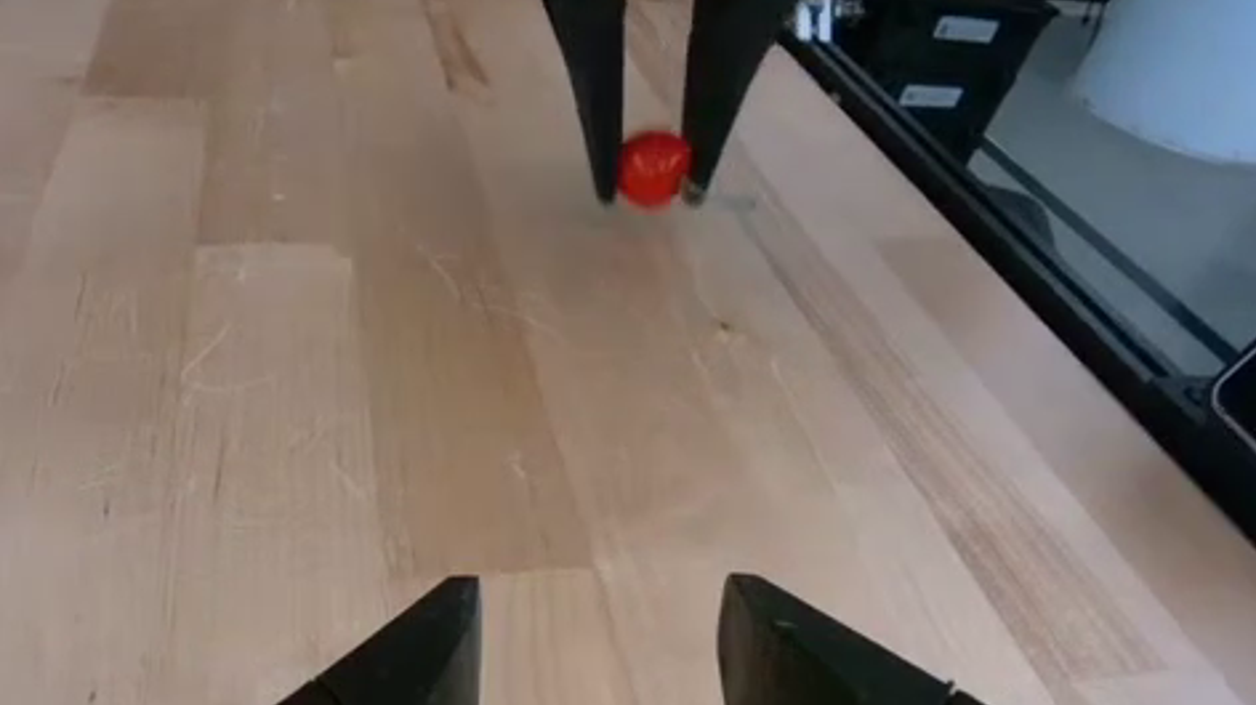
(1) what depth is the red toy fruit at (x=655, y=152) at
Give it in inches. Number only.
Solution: 10.5
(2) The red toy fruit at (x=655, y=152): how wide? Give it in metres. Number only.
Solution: 0.020
